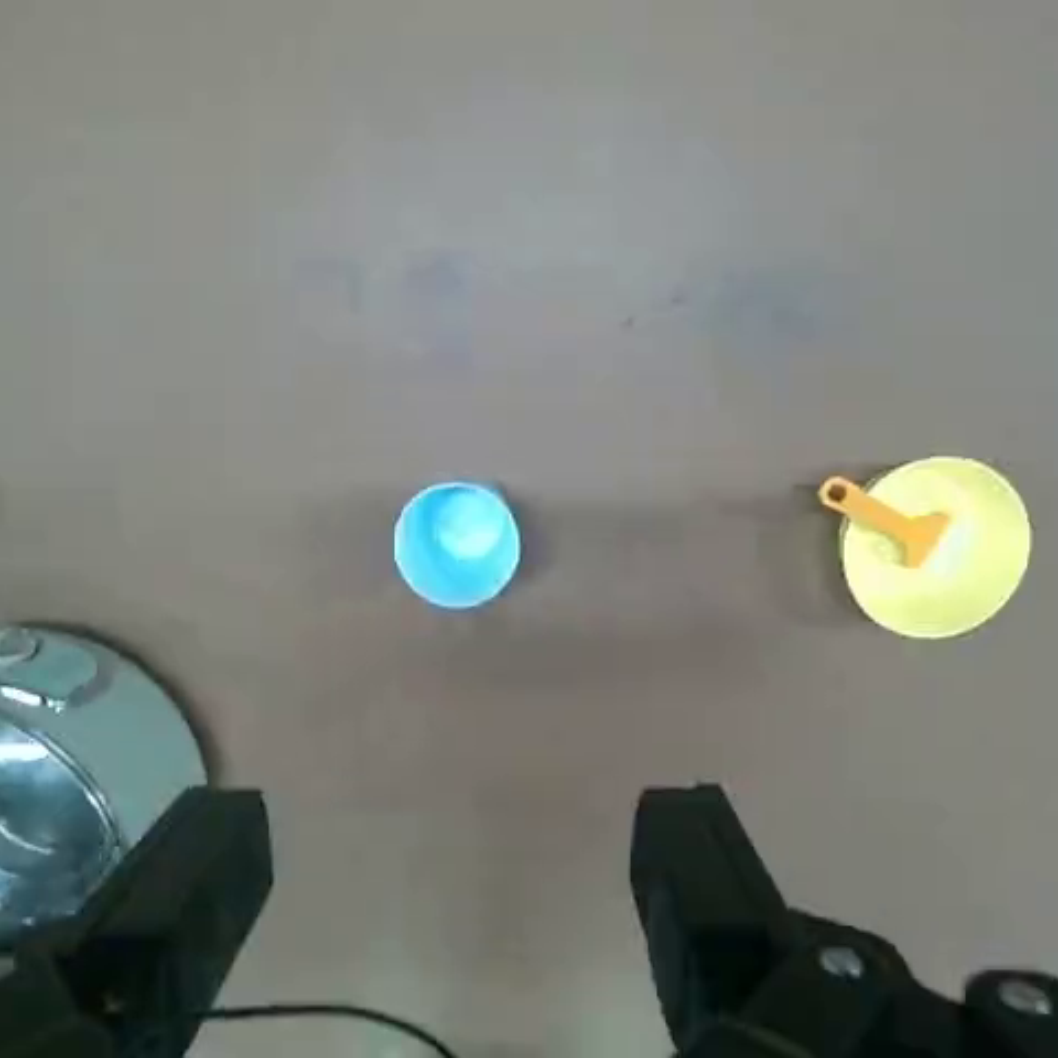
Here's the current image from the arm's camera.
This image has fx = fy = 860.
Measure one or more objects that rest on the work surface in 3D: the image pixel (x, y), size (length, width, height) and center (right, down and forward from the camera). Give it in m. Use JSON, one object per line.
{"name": "yellow bowl", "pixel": [981, 556], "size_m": [0.118, 0.105, 0.040], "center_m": [0.270, 0.011, 0.575]}
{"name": "blue cup", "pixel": [457, 545], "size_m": [0.075, 0.067, 0.067], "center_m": [-0.045, 0.007, 0.566]}

